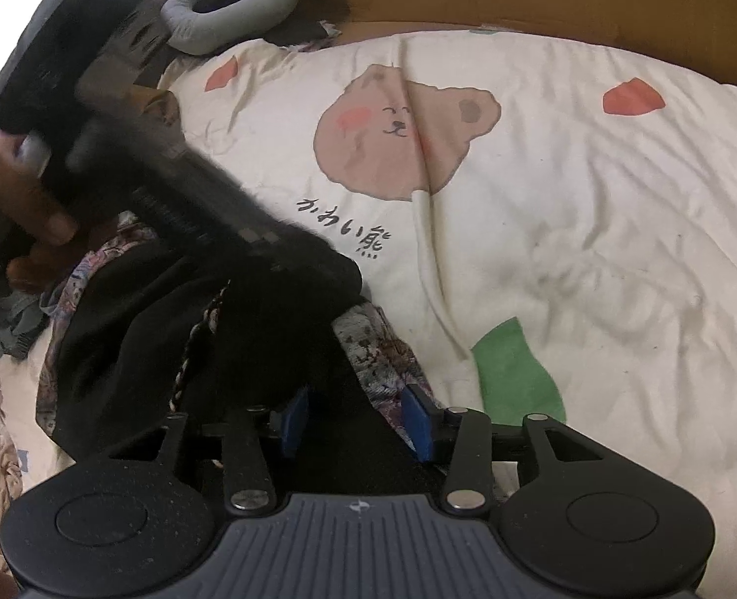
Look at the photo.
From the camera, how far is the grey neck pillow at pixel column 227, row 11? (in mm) about 476 millimetres
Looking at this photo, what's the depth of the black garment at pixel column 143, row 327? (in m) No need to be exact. about 0.25 metres
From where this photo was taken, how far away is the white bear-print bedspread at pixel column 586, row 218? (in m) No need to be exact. about 0.20 metres
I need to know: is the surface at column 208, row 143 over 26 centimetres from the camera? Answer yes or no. yes
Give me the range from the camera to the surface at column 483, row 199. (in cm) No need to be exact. about 24 centimetres
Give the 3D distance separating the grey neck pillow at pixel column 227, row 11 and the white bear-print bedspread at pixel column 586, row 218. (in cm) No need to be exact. about 67 centimetres
